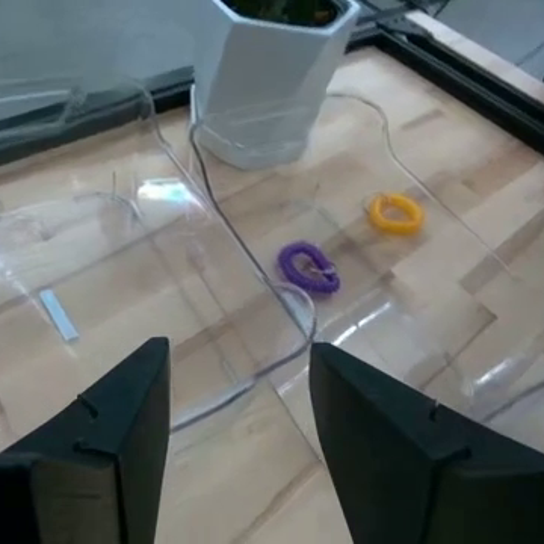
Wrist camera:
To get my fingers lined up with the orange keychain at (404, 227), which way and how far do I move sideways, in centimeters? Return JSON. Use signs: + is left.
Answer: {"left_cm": -17.7}
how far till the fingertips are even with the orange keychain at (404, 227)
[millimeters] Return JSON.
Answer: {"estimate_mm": 348}
